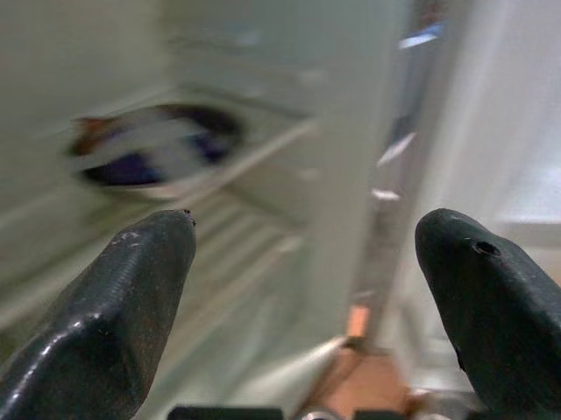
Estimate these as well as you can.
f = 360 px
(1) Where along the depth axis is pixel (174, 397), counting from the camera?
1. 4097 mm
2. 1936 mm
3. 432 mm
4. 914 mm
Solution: 3
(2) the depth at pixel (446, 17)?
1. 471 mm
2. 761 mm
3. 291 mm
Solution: 3
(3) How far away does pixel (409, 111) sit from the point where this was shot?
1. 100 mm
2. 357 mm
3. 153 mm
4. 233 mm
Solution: 2
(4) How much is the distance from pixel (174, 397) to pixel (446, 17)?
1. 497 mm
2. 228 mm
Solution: 1
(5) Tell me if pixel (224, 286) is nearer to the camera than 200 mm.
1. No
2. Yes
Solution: 1
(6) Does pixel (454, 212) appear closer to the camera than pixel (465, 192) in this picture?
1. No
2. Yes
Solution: 2
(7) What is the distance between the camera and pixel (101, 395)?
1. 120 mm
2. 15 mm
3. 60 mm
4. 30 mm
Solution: 3
